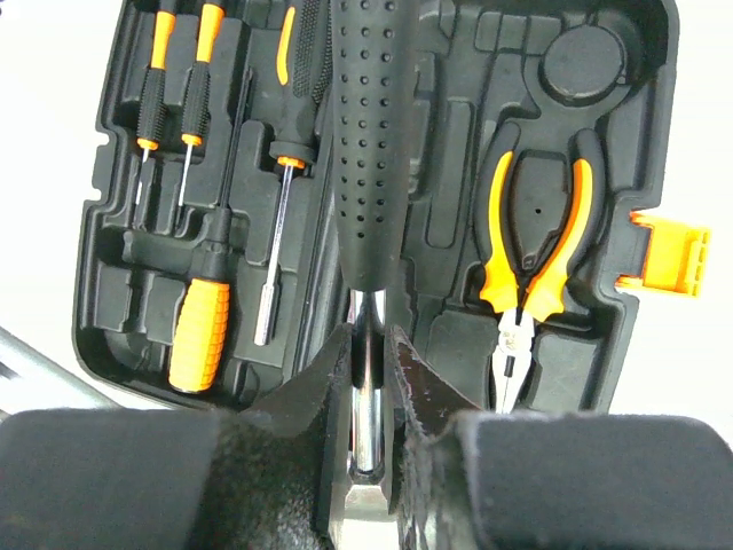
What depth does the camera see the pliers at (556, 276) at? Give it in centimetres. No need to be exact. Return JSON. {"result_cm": 21}
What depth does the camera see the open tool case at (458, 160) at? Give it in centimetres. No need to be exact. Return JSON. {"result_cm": 24}
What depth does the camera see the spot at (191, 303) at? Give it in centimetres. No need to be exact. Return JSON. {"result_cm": 25}
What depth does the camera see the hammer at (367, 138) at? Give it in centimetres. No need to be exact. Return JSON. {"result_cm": 10}
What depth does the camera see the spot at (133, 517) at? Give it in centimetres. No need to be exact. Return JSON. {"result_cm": 3}
